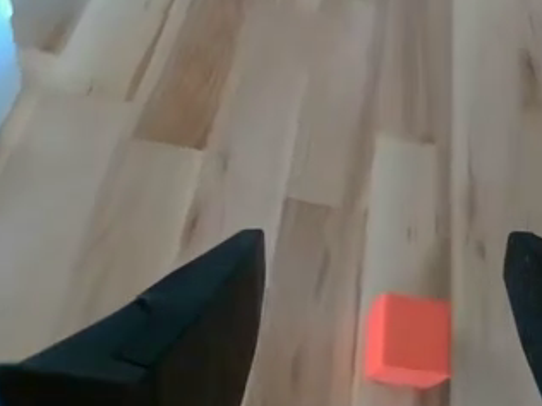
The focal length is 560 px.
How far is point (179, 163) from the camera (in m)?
0.283
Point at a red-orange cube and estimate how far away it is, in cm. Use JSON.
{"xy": [405, 340], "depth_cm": 22.7}
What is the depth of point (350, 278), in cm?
26.6
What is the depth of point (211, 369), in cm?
7.2
